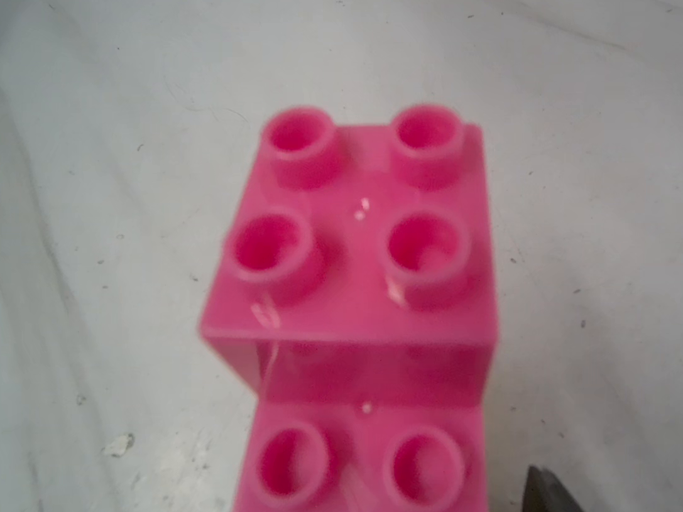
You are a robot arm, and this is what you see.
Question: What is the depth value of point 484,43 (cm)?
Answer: 20.0 centimetres.

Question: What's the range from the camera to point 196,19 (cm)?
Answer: 25.2 centimetres.

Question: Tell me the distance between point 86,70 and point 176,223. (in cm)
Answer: 12.5 centimetres.

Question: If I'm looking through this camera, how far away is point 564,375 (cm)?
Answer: 10.8 centimetres.

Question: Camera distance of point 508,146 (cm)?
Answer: 15.9 centimetres.

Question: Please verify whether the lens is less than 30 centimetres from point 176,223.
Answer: Yes.

